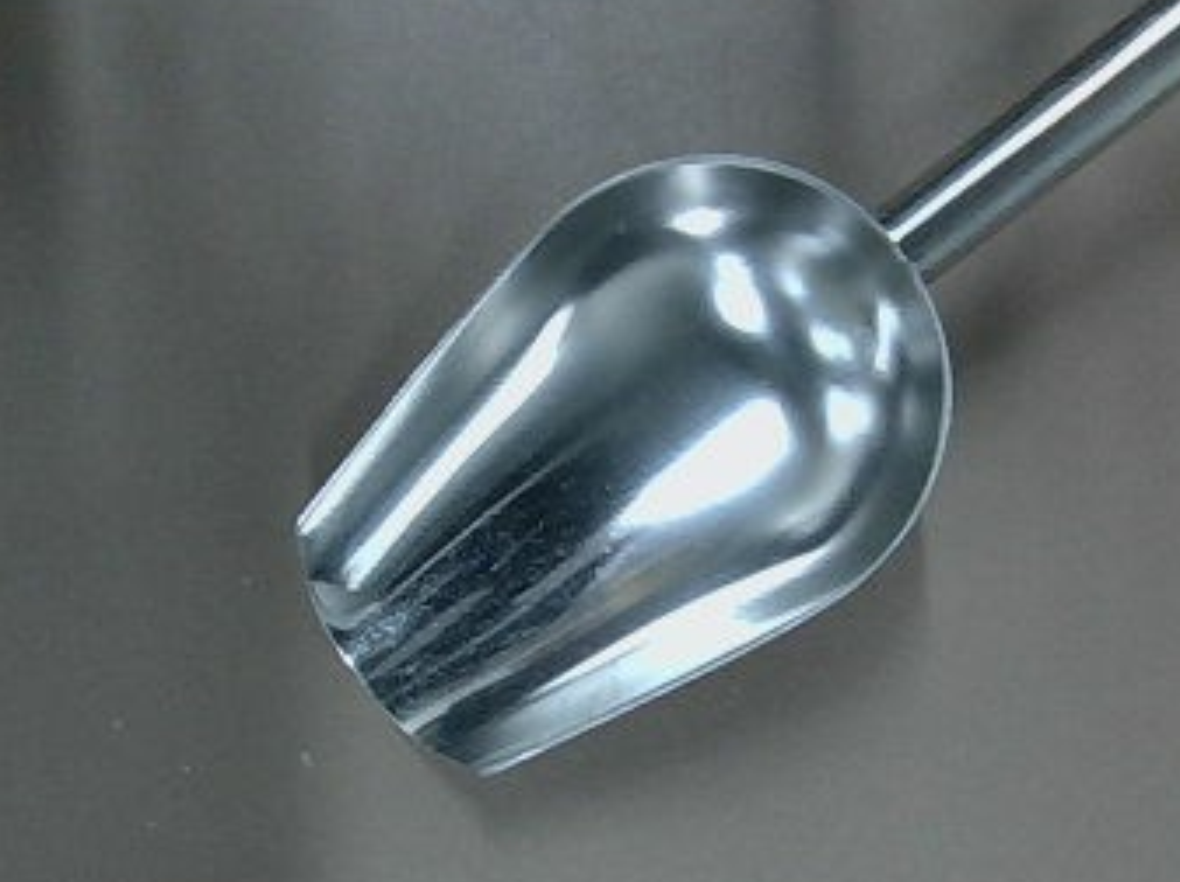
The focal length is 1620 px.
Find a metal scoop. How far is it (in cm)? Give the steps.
Pixel: (639, 470)
Edges: (671, 161), (948, 439)
Size in pixels = sqrt((948 - 671)^2 + (439 - 161)^2) = 392 px
Physical size ≈ 7.9 cm
Depth = focal length * physical size / size in pixels = 1620 * 7.9 / 392 = 32.6 cm
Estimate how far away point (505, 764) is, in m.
0.35
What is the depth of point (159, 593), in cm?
37.0
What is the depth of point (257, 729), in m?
0.37
